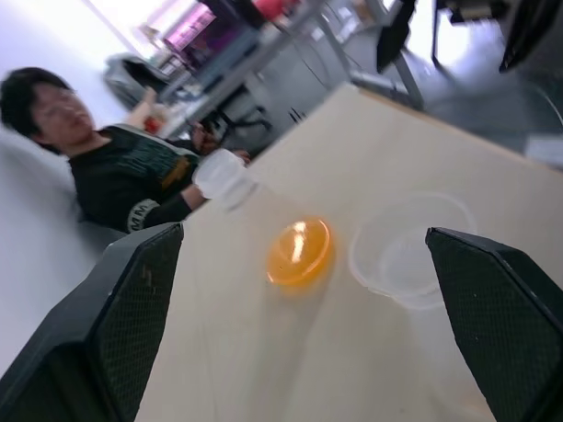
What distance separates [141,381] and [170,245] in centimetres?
3.2

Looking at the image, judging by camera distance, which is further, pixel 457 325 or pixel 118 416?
pixel 457 325

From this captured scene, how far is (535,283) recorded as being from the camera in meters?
0.067

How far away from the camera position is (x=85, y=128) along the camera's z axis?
1030 mm

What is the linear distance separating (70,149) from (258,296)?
2.850 feet

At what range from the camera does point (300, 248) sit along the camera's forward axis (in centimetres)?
44.7

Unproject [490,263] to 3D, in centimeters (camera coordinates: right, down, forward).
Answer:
(4.4, 1.1, 7.5)

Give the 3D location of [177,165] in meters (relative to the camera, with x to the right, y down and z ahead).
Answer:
(-0.331, -0.146, 1.151)

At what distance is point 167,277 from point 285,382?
30.0 centimetres

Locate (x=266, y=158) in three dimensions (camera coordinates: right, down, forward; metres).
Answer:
(-0.029, -0.100, 0.694)

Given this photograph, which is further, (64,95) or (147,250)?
(64,95)

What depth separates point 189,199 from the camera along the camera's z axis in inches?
38.80

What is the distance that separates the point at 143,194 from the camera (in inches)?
40.11

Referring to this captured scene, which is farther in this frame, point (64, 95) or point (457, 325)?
point (64, 95)

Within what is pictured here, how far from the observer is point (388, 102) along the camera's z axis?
0.545 metres

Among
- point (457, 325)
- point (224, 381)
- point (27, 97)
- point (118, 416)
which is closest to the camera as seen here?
point (118, 416)

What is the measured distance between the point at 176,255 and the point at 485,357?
77mm

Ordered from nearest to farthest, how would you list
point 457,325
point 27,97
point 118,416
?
1. point 118,416
2. point 457,325
3. point 27,97

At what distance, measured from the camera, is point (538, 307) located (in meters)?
0.063

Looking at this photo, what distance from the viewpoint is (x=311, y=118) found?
0.686 m

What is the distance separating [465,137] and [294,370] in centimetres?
31.1

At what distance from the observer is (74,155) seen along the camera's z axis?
40.90 inches

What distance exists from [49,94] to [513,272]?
1.185m
